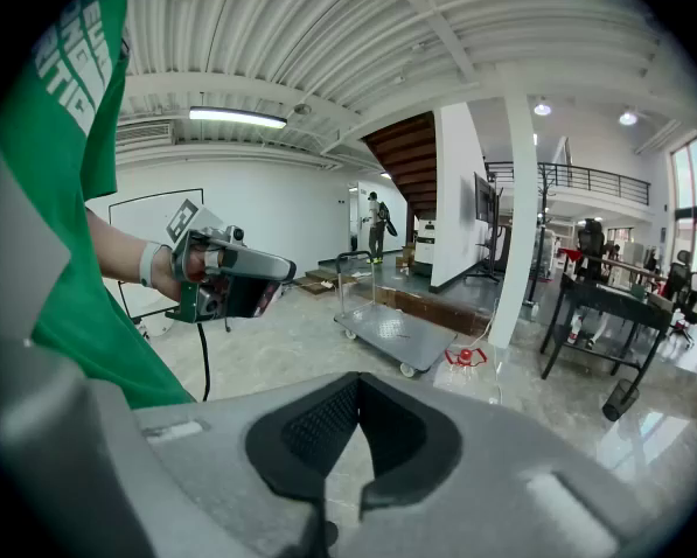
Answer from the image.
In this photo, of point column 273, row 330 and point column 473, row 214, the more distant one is point column 473, row 214.
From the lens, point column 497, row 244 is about 3.1m away.
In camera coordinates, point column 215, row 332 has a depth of 1.9m.
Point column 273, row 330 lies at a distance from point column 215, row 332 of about 0.8m.
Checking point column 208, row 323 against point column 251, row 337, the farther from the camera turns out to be point column 208, row 323.
